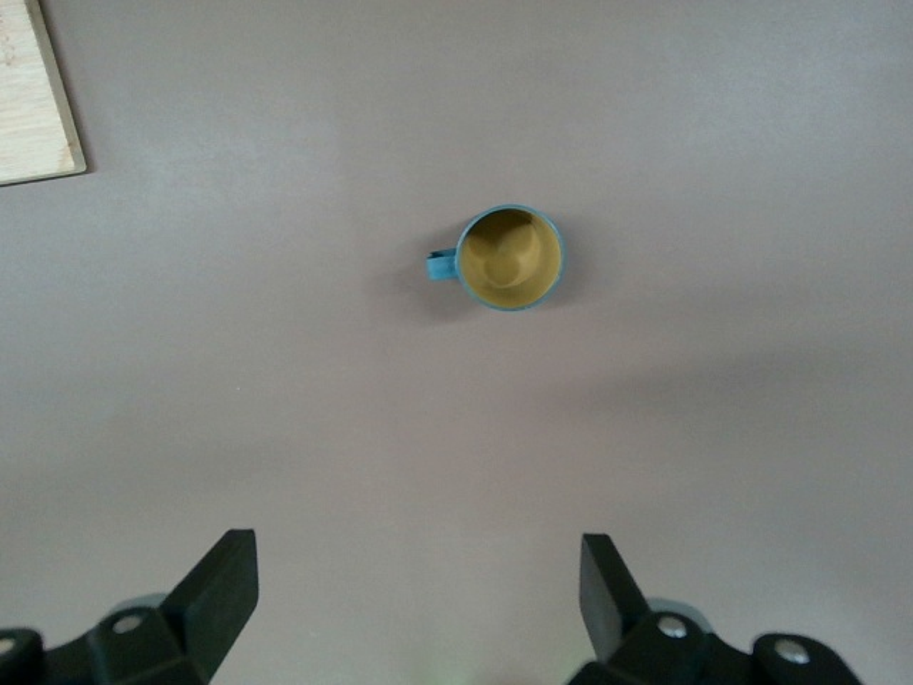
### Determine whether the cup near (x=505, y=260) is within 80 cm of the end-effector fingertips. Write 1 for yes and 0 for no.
1

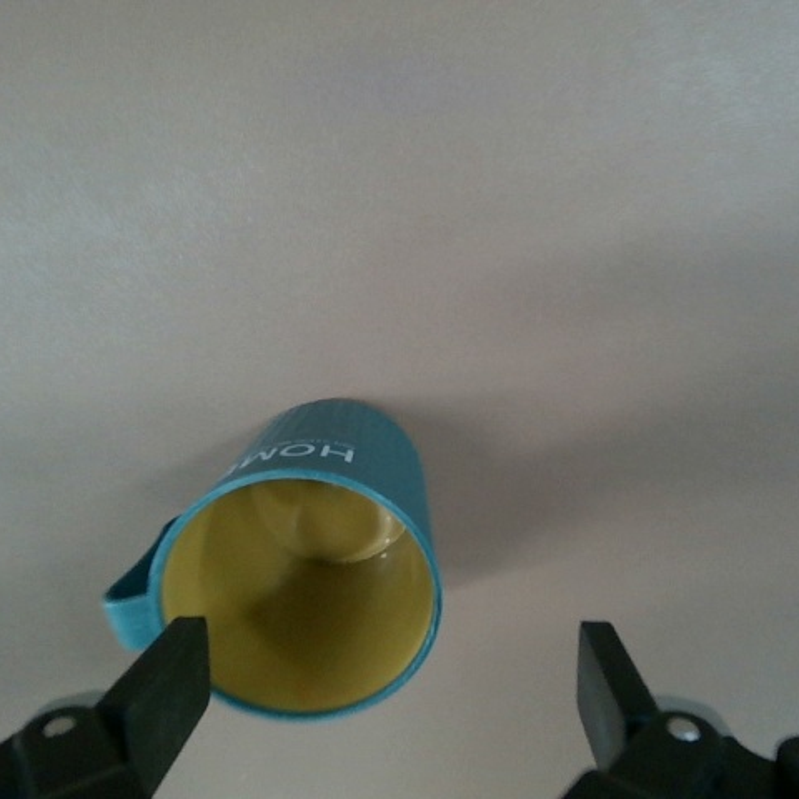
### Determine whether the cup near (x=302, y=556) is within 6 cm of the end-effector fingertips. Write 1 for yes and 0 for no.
0

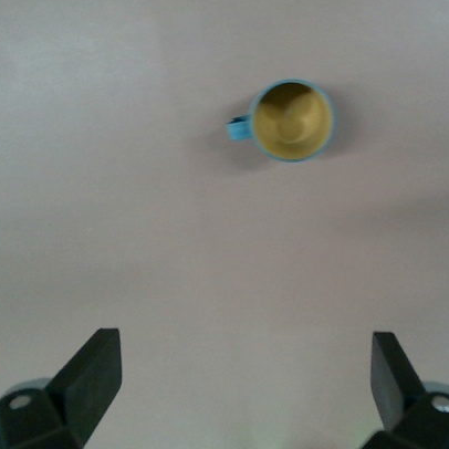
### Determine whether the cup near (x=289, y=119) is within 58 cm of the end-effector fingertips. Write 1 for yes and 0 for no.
1

